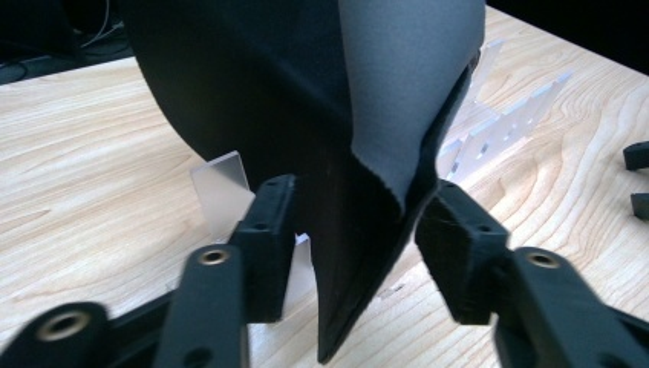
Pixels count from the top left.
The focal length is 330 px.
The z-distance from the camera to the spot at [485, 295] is 7.5 cm.
